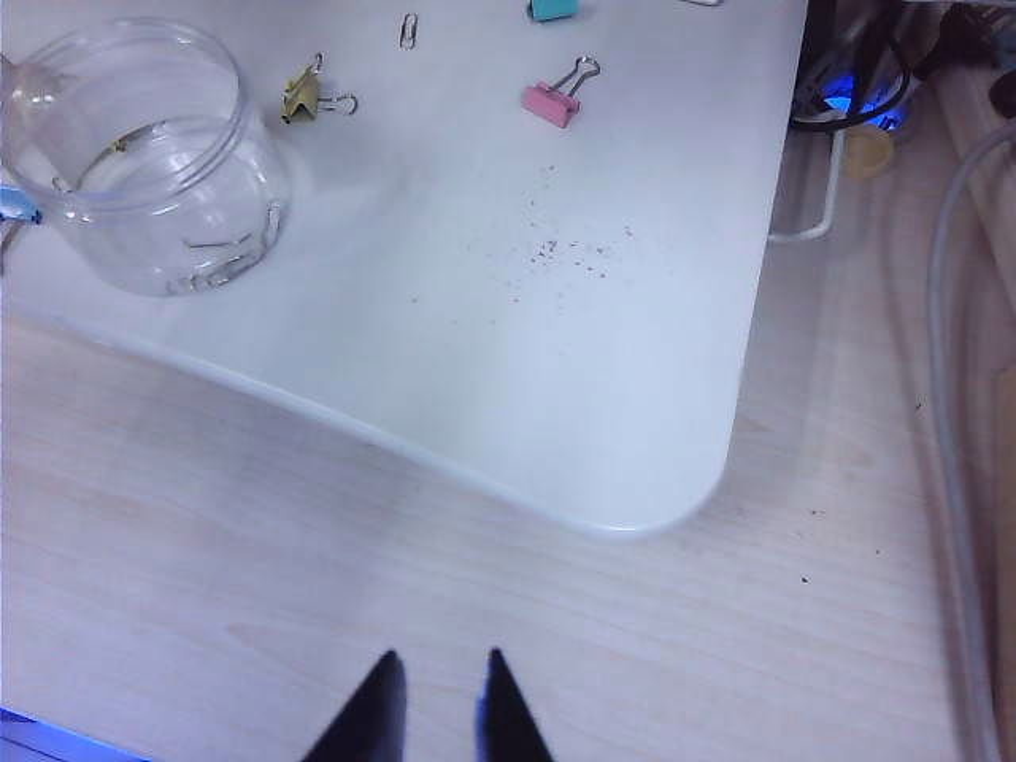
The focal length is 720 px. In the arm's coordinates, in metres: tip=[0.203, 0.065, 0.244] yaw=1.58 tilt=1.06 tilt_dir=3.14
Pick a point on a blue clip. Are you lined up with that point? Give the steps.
Blue clip: at (11, 213)
Where the gripper would land if it went straight down: (487, 746)
Gap right in the image ≈ -0.228 m
Gap up in the image ≈ 0.213 m
Image right, in the arm's axes = (cos(yaw), sin(yaw)) = (cos(1.58), sin(1.58)) = (-0.009, 1.000)
Image up, in the arm's axes = (-sin(yaw), cos(yaw)) = (-1.000, -0.009)
Move = gap right × image right + gap up × image up = -0.228 × (-0.009, 1.000) + 0.213 × (-1.000, -0.009) = (-0.211, -0.230) m
New position = tip + move = (0.203, 0.065) + (-0.211, -0.230) = (-0.008, -0.165) m
Length of the move = √((-0.211)² + (-0.230)²) = 0.312 m
Lined up (within 0.02 m)? 0.312 ≥ 0.02, so no
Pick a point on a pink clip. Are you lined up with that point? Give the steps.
Pink clip: at (545, 99)
Where the gripper would land if it went straight down: (487, 746)
Gap right in the image ≈ 0.020 m
Gap up in the image ≈ 0.290 m
Image right, in the arm's axes = (cos(yaw), sin(yaw)) = (cos(1.58), sin(1.58)) = (-0.009, 1.000)
Image up, in the arm's axes = (-sin(yaw), cos(yaw)) = (-1.000, -0.009)
Move = gap right × image right + gap up × image up = 0.020 × (-0.009, 1.000) + 0.290 × (-1.000, -0.009) = (-0.290, 0.017) m
New position = tip + move = (0.203, 0.065) + (-0.290, 0.017) = (-0.087, 0.082) m
Length of the move = √((-0.290)² + 0.017²) = 0.290 m
Lined up (within 0.02 m)? 0.290 ≥ 0.02, so no
